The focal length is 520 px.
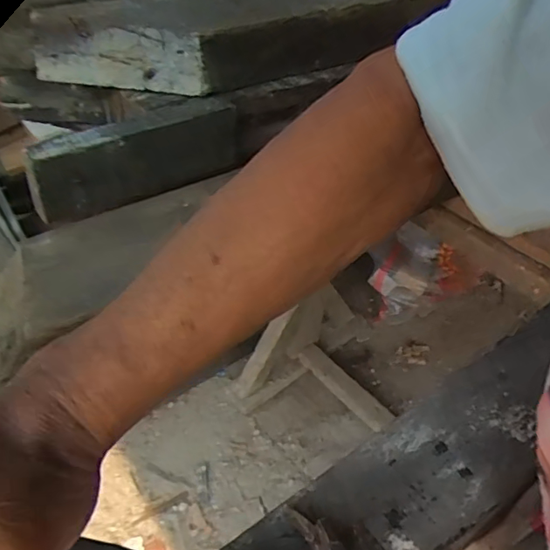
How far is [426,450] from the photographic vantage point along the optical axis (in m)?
0.346

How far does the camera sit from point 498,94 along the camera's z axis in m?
0.216

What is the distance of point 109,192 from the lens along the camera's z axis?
60.3 cm

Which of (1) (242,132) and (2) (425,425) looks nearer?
(2) (425,425)

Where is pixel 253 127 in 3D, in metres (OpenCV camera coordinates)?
(-0.028, -0.194, 0.685)

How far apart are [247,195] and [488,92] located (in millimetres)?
114

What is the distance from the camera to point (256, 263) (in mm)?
241

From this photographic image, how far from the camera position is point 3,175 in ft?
4.437

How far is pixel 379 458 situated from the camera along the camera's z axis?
0.339 metres

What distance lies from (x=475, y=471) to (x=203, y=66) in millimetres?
527

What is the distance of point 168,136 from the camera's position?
61.6 centimetres

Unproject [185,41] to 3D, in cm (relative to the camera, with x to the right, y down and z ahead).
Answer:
(-10.5, -27.4, 61.2)

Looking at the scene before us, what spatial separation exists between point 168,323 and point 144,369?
0.021 metres

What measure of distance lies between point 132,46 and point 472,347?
4.525ft

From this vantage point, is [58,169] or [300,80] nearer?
[58,169]

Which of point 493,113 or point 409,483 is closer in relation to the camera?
point 493,113

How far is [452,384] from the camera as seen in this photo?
1.287ft

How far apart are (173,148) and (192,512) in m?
0.914

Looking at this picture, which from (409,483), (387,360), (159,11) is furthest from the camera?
(387,360)

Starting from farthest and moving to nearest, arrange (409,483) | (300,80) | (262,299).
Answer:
1. (300,80)
2. (409,483)
3. (262,299)

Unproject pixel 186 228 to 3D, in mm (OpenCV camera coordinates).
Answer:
(-44, -23, 258)

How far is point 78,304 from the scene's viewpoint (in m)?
0.509
